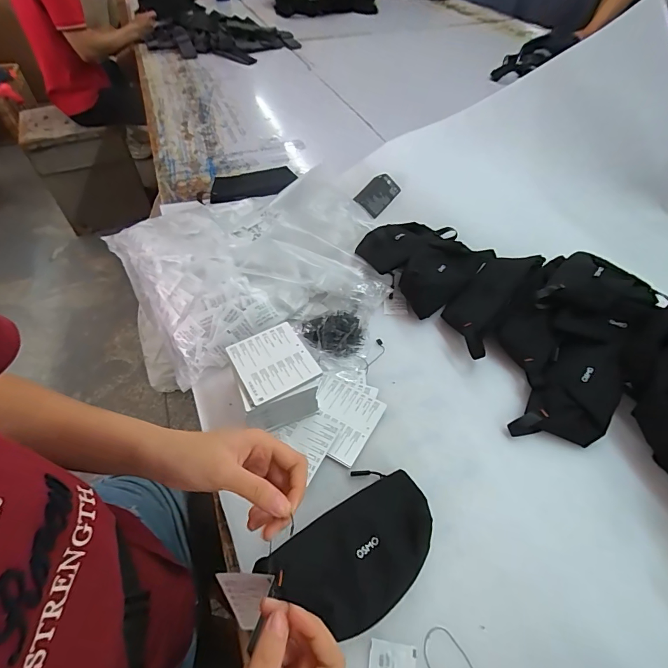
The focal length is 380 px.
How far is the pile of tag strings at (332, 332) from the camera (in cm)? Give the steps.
Edge pixels: (300, 333), (363, 333)
Actual size: about 9.5 cm
Size in pixels = 363 - 300 = 63 px
Distance = focal length * actual size / size in pixels = 380 * 9.5 / 63 = 57.3 cm
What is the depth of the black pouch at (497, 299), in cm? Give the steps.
Edge pixels: (538, 256), (473, 359)
Actual size: about 20.0 cm
Size in pixels = sqrt((538 - 473)^2 + (359 - 256)^2) = 122 px
Distance = focal length * actual size / size in pixels = 380 * 20.0 / 122 = 62.3 cm
